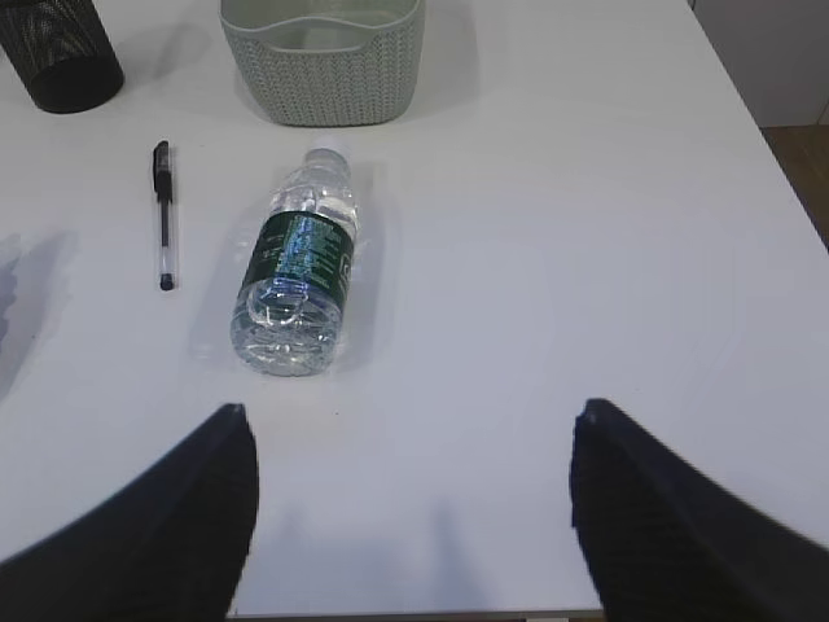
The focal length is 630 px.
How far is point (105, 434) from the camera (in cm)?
36.3
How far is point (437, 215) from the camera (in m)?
0.460
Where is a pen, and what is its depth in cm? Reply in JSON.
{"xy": [162, 171], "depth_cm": 48.7}
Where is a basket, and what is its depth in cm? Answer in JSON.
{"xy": [324, 64], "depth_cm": 46.5}
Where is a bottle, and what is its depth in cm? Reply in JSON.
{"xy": [286, 323], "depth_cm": 34.1}
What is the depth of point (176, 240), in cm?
45.4
